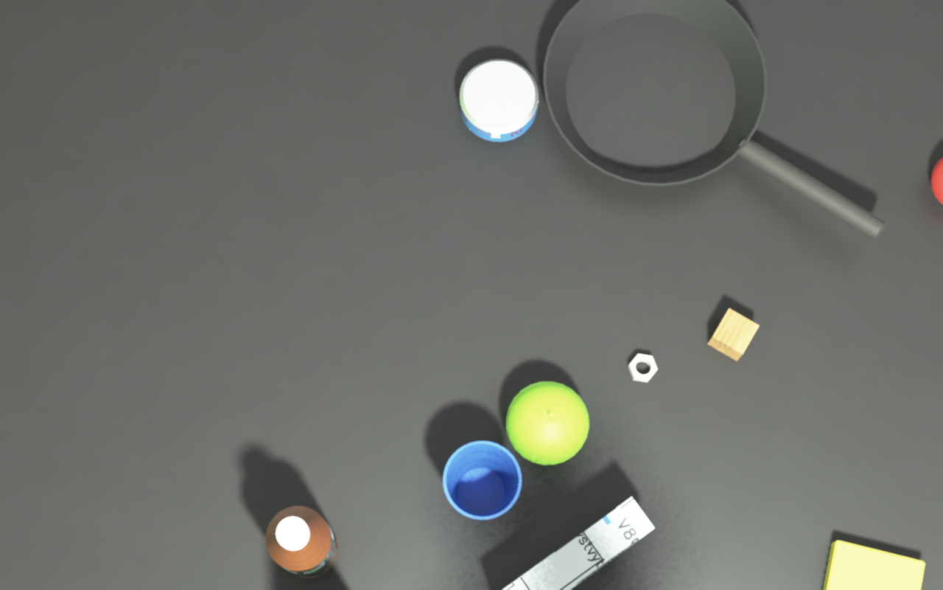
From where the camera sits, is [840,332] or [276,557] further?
[840,332]

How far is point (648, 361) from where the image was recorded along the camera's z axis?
1.668 m

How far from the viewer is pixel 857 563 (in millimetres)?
1606

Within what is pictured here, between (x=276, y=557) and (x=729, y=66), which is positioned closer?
(x=276, y=557)

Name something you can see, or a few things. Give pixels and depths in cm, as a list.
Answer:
- cup [482,480]: 164.6 cm
- pan [670,96]: 174.8 cm

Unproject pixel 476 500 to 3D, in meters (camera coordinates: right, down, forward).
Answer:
(0.005, 0.211, 1.641)

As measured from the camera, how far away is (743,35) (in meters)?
1.730

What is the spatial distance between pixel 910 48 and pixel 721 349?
40.9 cm

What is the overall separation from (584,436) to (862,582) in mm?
314

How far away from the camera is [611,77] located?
175.2 centimetres

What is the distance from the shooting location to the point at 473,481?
164.6 centimetres

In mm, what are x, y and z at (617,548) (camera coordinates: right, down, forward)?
(141, 245, 1545)

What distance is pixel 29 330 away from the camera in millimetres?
1683

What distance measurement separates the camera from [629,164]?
68.06 inches

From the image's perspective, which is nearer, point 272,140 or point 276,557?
point 276,557

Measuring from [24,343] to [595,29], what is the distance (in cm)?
70.2

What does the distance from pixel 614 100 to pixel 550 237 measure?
0.169m

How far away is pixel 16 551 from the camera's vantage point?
1.629 m
